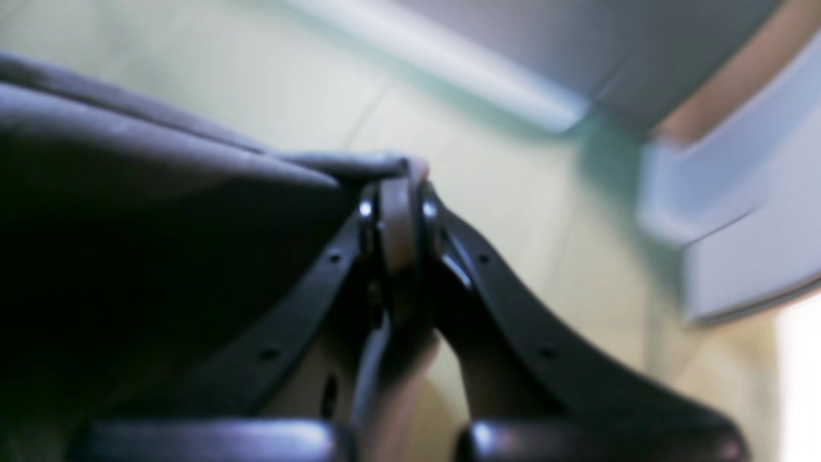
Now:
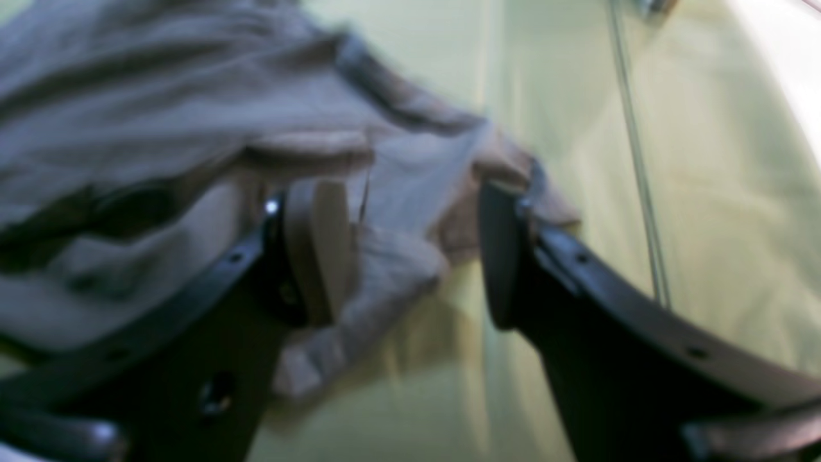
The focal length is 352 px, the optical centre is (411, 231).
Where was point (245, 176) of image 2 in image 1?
out of view
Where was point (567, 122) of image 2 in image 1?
out of view
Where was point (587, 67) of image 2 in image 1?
hidden
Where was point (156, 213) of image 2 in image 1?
out of view
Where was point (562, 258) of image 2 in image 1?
on the gripper
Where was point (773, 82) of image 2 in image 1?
out of view
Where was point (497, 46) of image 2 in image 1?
hidden
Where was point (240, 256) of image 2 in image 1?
on the gripper
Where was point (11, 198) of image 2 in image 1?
out of view
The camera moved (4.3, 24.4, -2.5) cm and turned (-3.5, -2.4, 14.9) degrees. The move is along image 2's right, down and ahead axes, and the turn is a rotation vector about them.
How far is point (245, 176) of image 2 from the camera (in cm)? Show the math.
Match in image 1: out of view, so can't triangulate
Depth by eye: about 23.8 cm
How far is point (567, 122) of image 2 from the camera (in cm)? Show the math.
Match in image 1: out of view, so can't triangulate
Depth by eye: about 31.0 cm
